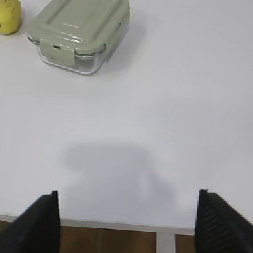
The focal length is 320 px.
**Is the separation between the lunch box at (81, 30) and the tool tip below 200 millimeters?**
no

